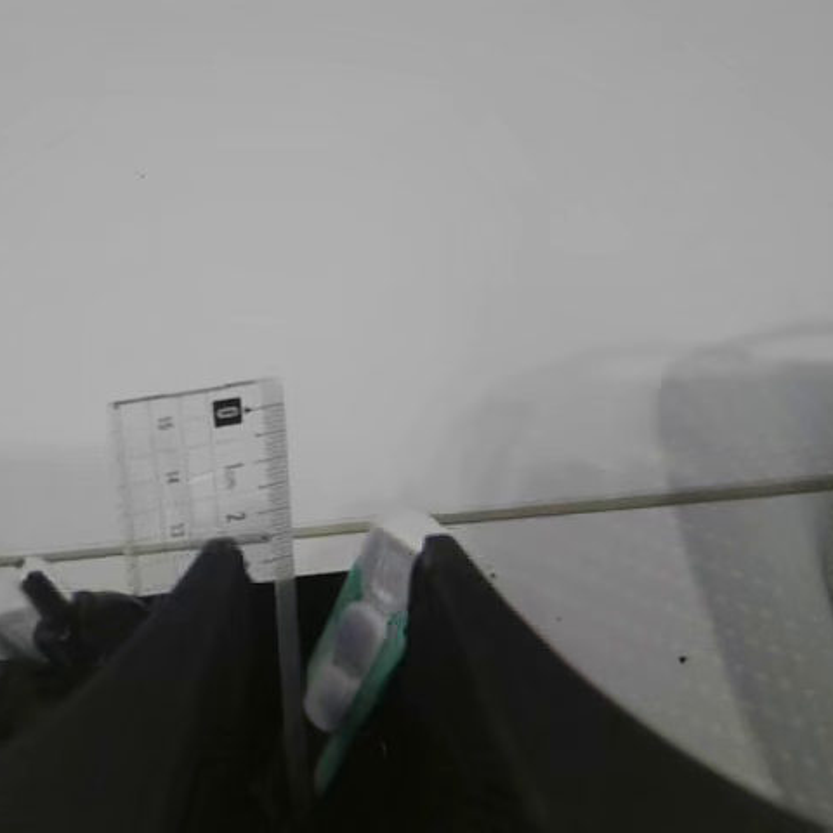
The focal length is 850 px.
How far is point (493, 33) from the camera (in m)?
0.463
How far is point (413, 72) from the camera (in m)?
0.442
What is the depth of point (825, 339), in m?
0.326
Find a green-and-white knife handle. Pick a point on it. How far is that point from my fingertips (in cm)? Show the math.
Where the fingertips would meet: at (323, 562), depth ≈ 12.1 cm
Green-and-white knife handle: at (354, 641), depth ≈ 15.3 cm
Ahead = object depth − fingertip depth = 15.3 − 12.1 = 3.2 cm
Right of the fingertips ≈ 0.5 cm
Down from the fingertips ≈ 2.1 cm
Straight-line distance = √(ahead² + right² + down²) = √(3.2² + 0.5² + 2.1²) = 3.9 cm
